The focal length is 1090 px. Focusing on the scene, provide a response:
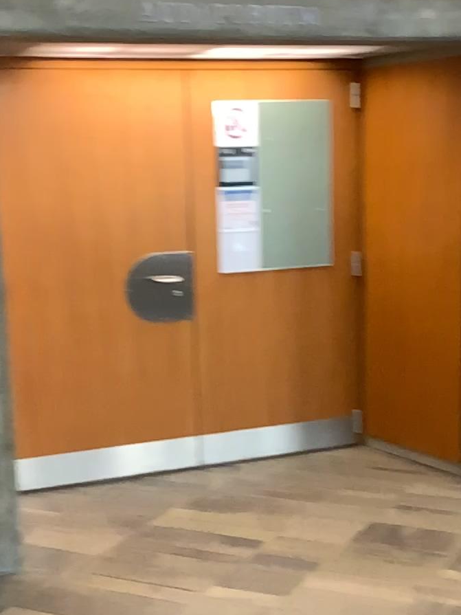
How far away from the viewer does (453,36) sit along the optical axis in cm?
486

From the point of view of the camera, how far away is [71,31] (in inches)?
169

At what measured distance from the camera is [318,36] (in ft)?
15.3

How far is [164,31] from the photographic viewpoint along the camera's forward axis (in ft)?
14.4

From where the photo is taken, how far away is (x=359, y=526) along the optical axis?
472 centimetres
